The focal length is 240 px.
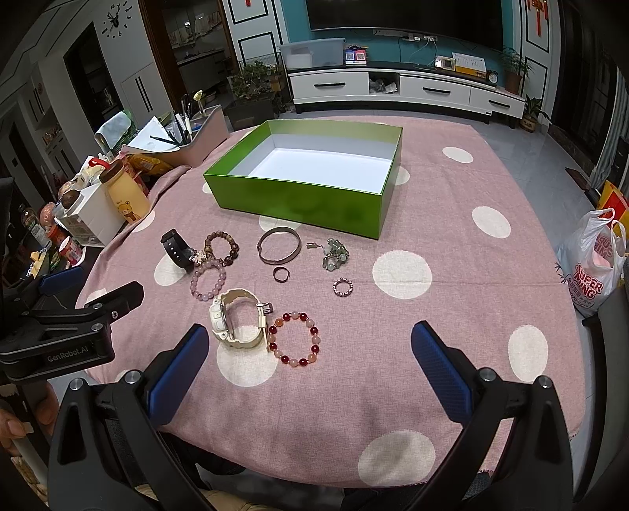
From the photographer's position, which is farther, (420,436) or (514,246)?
(514,246)

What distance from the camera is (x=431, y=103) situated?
4.760ft

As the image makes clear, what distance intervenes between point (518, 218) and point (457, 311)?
228 mm

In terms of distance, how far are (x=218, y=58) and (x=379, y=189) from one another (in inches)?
157.29

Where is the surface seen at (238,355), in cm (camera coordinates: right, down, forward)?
(-7.9, 10.9, 23.7)

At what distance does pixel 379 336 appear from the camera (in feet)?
0.751

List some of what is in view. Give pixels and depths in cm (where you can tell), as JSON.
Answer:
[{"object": "cream watch", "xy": [236, 322], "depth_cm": 26.2}, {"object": "empty green box", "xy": [299, 201], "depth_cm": 30.4}, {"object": "plastic bag", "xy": [594, 267]}, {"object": "red bead bracelet", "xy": [294, 340]}]

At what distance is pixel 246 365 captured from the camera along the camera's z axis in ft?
0.752

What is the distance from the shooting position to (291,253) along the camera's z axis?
11.97 inches

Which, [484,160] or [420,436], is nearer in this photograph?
[420,436]

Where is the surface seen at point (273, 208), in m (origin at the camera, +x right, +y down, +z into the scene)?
(-0.054, -0.067, 0.339)

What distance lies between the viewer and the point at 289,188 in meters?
0.292

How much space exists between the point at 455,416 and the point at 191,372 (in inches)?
4.18

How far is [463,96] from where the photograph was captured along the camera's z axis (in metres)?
1.307

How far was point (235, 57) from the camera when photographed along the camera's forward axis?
1555 millimetres

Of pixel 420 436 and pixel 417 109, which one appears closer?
pixel 420 436

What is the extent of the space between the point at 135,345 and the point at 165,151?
0.437 meters

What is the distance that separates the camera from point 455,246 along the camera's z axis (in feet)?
0.916
